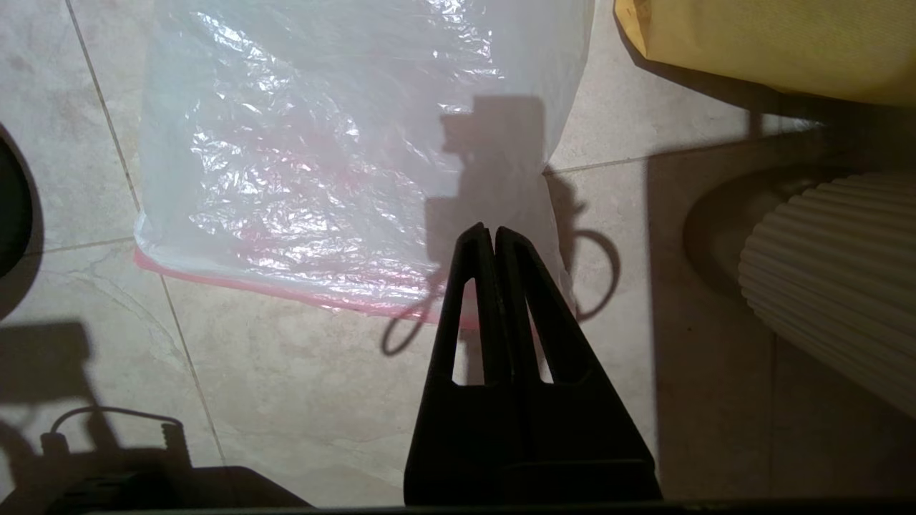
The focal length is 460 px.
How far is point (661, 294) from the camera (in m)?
0.467
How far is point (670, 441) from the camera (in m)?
0.504
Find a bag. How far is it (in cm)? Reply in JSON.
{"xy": [354, 120], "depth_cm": 35.0}
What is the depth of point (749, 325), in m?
0.476
